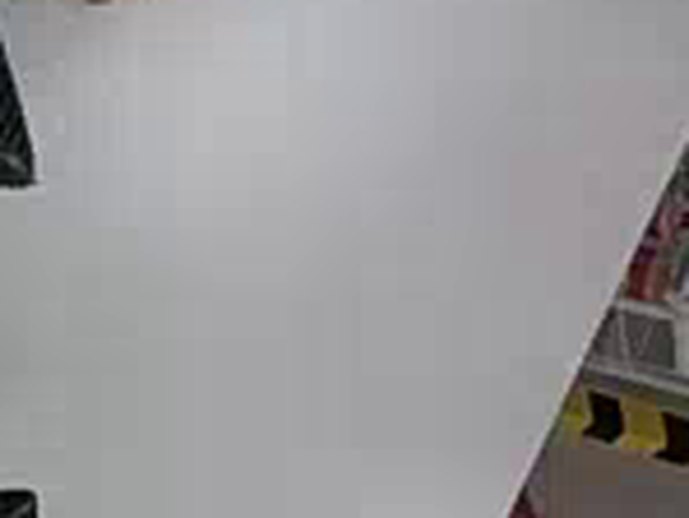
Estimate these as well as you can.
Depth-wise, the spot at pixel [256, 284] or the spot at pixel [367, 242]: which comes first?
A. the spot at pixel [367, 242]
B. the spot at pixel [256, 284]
B
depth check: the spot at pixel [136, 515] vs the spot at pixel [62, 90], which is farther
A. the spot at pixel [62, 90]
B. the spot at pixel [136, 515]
B
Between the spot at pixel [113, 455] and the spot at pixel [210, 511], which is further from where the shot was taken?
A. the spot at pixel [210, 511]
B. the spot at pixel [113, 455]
A
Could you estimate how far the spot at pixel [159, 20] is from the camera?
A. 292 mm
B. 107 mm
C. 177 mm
A
